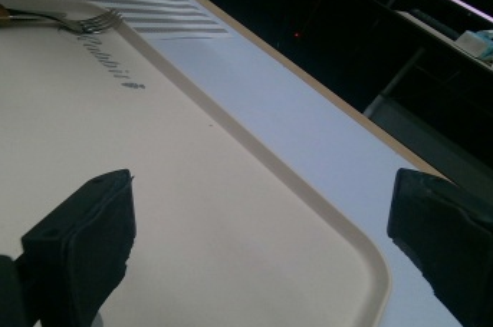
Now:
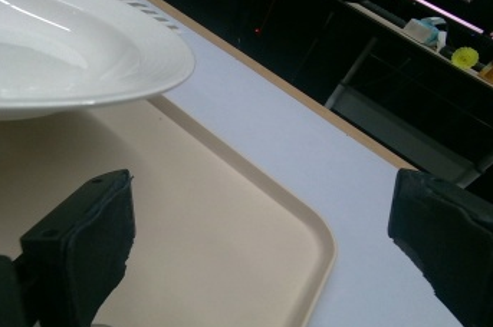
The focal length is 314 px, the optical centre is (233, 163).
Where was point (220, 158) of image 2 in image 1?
[270, 170]
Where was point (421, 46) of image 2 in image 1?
[474, 60]
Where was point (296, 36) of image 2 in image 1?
[337, 42]
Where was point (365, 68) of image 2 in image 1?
[409, 79]
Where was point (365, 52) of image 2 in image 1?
[410, 63]
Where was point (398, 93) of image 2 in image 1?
[442, 108]
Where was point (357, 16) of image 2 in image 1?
[404, 25]
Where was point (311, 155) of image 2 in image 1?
[360, 172]
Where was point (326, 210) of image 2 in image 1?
[377, 233]
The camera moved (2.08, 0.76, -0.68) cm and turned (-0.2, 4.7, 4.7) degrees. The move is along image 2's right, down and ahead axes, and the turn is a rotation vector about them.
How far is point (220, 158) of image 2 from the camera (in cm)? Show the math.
Same point in image 1: (270, 170)
Lens distortion: small
Without the rotation = (270, 170) rotated by (0.2, -4.7, -4.7) degrees = (245, 167)
Disparity in x = 245 - 220 = 25 px
Pixels from centre = 245 - 233 = 12 px
Depth = (focal length * move right - pixels from centre * move ahead) / disparity = (314 * 2.08 - 12 * (-0.68)) / 25 = (653.12 - (-8.16)) / 25 = 661.28 / 25 = 26.5 cm
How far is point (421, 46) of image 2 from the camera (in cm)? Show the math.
Same point in image 1: (474, 60)
Lens distortion: small
Without the rotation = (474, 60) rotated by (0.2, -4.7, -4.7) degrees = (427, 47)
Disparity in x = 427 - 421 = 6 px, too small to triangulate
Depth ≈ 109.7 cm
